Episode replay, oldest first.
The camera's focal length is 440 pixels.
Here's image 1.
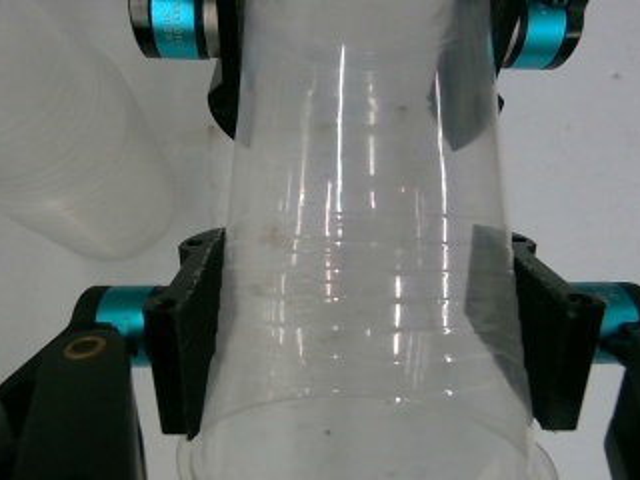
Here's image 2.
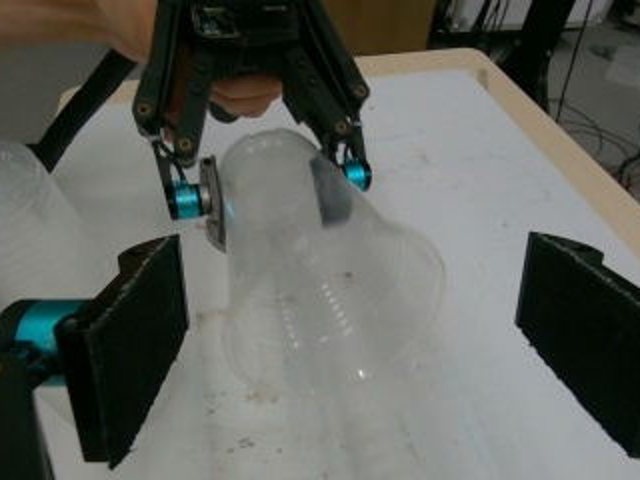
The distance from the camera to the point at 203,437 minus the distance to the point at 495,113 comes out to -10 in.
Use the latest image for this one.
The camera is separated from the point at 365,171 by 8 in.
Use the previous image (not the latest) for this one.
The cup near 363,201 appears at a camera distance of 3 in.
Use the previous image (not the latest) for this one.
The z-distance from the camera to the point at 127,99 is 6 in.
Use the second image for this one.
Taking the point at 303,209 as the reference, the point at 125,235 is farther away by 9 in.
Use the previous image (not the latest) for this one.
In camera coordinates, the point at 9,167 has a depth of 5 in.
